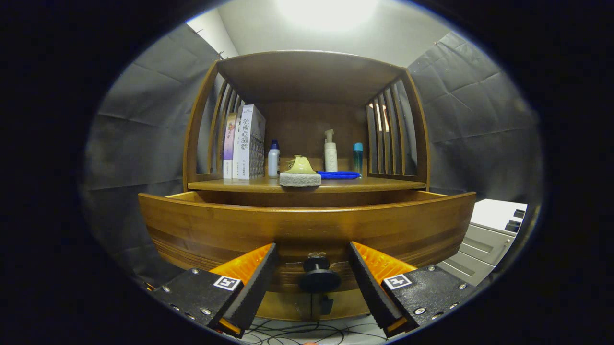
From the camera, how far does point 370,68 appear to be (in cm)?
31.3

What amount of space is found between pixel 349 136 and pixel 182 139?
958 millimetres

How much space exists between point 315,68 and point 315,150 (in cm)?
35.4

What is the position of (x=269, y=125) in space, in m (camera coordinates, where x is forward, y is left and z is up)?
(0.585, 0.165, 0.245)

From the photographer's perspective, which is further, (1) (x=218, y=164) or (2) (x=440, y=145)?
(2) (x=440, y=145)

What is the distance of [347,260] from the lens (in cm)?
14.4

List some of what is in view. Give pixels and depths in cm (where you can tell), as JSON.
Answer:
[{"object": "blue cap", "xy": [275, 144], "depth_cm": 47.9}, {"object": "teal bottle", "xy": [358, 157], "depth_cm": 52.9}, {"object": "round dark knob", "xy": [319, 276], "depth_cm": 10.4}, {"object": "grey-white cabinet", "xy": [489, 239]}, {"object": "blue cloth", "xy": [338, 175], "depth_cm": 45.5}, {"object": "countertop", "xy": [383, 184], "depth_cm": 28.9}]

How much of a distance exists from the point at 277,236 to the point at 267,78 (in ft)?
1.669

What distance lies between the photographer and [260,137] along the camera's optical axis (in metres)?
0.491

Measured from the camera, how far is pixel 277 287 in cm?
14.3

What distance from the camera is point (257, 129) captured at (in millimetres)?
458

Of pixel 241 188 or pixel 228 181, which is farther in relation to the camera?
pixel 228 181

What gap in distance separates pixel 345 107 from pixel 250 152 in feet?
1.528

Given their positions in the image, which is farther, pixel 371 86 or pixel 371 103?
pixel 371 103

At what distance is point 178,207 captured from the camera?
0.129m

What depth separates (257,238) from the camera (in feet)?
0.451

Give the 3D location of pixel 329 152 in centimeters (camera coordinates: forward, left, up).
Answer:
(53.1, -6.3, 10.6)

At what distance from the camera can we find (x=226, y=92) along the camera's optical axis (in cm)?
38.7
